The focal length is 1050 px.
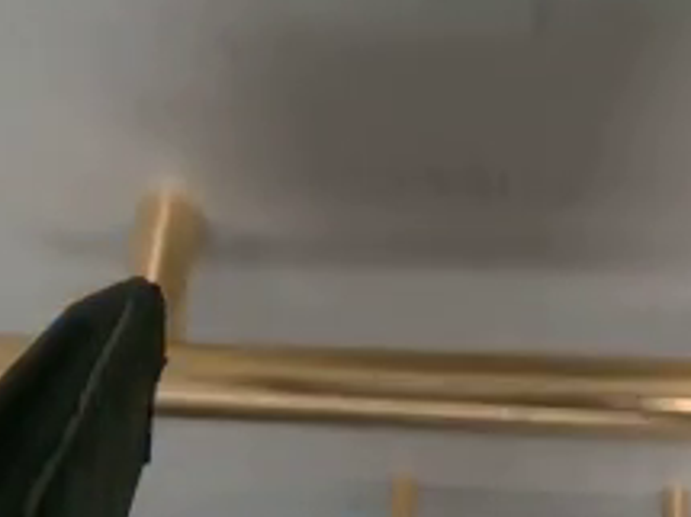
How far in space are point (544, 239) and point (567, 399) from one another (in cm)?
3.8

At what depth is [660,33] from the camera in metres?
0.119

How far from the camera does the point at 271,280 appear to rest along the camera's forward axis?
0.644ft

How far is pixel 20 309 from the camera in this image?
0.220 m

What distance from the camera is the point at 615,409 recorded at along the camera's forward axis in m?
0.136

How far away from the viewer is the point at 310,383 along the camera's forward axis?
14.4 centimetres

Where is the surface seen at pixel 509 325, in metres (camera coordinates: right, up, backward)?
(0.032, -0.013, -0.201)

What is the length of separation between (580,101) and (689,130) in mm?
16

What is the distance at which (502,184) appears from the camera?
0.153 meters

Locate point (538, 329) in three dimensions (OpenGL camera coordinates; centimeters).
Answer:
(3.8, -1.4, -20.1)

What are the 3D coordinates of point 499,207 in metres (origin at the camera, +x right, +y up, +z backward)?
(0.024, 0.008, -0.159)

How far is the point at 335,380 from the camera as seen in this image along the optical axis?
0.473 feet

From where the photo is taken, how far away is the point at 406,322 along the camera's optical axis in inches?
8.18

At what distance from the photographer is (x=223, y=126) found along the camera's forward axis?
150mm
